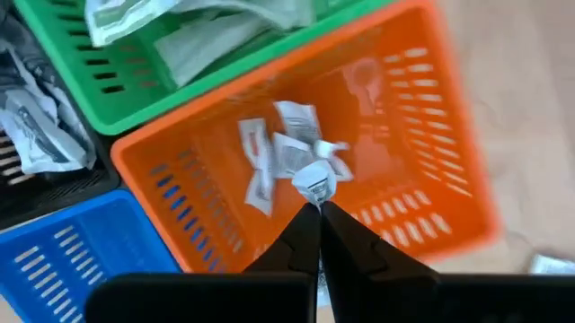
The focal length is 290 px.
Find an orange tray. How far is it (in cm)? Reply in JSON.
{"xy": [374, 74], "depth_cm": 16.6}
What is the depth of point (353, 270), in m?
0.06
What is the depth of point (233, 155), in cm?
18.8
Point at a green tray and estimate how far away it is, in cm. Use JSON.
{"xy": [124, 91], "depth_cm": 14.8}
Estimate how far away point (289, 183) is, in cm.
19.0
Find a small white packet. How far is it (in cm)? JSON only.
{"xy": [298, 116], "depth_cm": 16.4}
